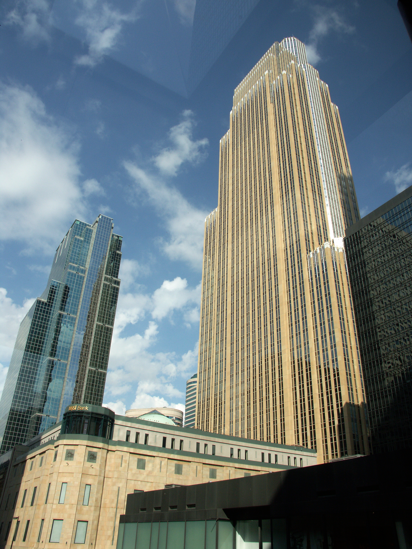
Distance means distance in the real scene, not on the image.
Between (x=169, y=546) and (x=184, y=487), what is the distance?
5438 millimetres

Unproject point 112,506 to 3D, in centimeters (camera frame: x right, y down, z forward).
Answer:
(-1392, 3467, 6262)

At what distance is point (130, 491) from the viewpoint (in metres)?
65.1

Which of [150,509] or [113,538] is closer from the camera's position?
[150,509]

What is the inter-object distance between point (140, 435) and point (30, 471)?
2033 centimetres

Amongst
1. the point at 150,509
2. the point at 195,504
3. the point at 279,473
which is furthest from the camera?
the point at 150,509

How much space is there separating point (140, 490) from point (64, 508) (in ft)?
40.1

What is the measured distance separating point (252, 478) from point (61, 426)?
44.7 metres

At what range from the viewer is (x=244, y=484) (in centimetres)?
3591

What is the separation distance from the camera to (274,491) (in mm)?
32281

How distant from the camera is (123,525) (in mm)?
53531

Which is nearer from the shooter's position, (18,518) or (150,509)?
(150,509)

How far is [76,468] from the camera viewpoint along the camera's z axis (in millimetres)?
61719

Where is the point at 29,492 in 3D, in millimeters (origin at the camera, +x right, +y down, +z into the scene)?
(-29828, 36868, 71125)

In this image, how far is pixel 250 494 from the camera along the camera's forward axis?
34812 millimetres

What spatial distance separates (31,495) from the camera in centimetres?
6950

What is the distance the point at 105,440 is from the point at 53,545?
1509cm

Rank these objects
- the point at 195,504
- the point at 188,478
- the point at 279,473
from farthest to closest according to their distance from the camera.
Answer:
1. the point at 188,478
2. the point at 195,504
3. the point at 279,473

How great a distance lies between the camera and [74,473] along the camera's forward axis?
201ft

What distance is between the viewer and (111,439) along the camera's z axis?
231 feet

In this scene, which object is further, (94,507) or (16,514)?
(16,514)

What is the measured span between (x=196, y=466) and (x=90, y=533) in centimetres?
2080

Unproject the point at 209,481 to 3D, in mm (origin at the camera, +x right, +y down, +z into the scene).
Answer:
(641, 36705, 74438)
